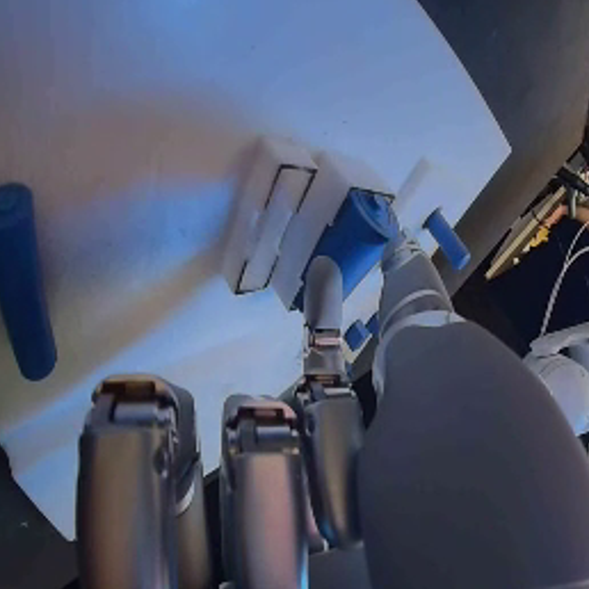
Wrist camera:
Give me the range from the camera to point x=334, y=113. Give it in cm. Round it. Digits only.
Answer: 12
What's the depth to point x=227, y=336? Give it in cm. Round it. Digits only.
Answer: 18
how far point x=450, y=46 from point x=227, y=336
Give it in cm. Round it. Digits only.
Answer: 17
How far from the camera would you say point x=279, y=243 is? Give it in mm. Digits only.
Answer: 137
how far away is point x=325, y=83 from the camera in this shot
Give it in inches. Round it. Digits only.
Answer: 4
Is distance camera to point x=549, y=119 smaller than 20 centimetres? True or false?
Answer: False.
